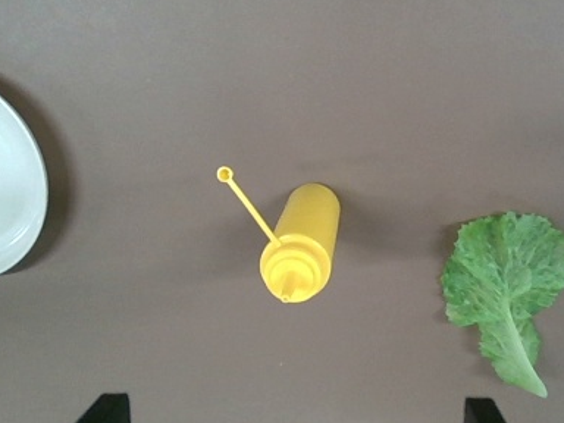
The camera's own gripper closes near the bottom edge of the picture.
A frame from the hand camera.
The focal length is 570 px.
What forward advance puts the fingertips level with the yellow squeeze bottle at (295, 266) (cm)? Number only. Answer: 19.9
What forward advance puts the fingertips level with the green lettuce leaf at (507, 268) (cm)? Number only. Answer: 32.4
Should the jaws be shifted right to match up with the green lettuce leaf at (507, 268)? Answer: yes
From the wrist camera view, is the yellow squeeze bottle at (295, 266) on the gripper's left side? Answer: yes
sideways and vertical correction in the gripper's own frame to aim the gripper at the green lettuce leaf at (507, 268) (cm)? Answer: right by 15.9, then down by 3.4
